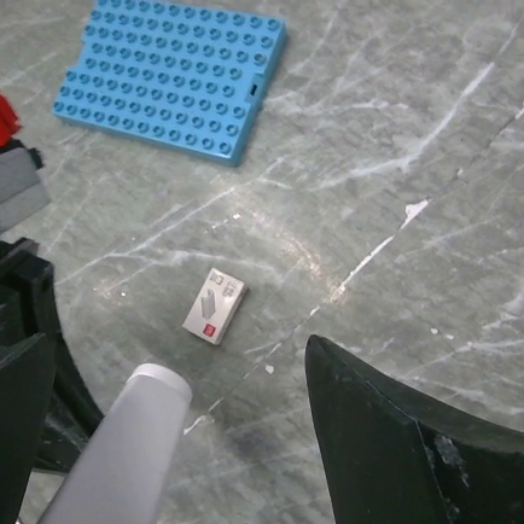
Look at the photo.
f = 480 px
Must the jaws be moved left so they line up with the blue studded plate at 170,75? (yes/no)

yes

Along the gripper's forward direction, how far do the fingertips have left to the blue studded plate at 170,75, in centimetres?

32.9 centimetres more.

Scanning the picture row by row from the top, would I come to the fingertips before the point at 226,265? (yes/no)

No.

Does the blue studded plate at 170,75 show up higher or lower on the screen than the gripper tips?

The blue studded plate at 170,75 is higher in the picture.

